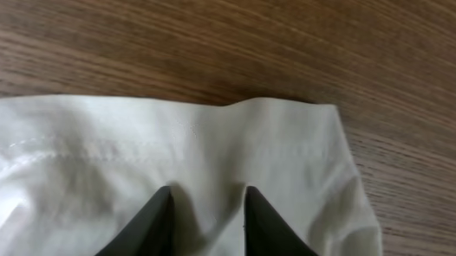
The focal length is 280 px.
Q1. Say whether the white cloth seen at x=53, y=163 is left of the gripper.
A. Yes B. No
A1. A

